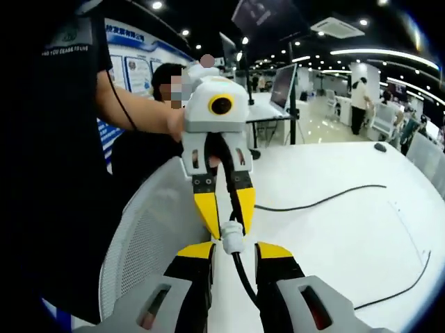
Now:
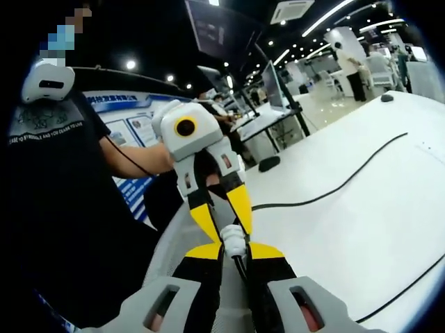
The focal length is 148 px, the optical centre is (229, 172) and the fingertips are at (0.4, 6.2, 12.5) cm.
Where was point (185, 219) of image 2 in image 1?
[157, 186]
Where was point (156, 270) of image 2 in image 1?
[120, 240]
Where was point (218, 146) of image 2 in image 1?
[236, 137]
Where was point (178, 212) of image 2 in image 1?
[151, 178]
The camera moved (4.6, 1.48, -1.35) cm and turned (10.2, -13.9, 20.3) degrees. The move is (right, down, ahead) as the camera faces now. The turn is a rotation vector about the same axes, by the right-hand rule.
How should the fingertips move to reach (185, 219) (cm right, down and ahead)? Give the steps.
Match in image 1: (157, 186)
Lens distortion: too large to triangulate
Depth by eye ≈ 31.5 cm
Right of the camera ≈ -10.0 cm
Down from the camera ≈ 10.7 cm
From the fingertips = (right, down, depth) - fingertips = (-10.0, 10.7, 31.5) - (0.4, 6.2, 12.5) = (-10.4, 4.5, 19.0) cm
Between the fingers? no
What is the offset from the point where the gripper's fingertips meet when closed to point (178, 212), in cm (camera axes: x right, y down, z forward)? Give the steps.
Match in image 1: (151, 178)
Lens distortion: too large to triangulate
Depth by eye ≈ 32.5 cm
Right of the camera ≈ -12.0 cm
Down from the camera ≈ 9.4 cm
From the fingertips = (right, down, depth) - fingertips = (-12.0, 9.4, 32.5) - (0.4, 6.2, 12.5) = (-12.4, 3.2, 20.0) cm
Between the fingers? no
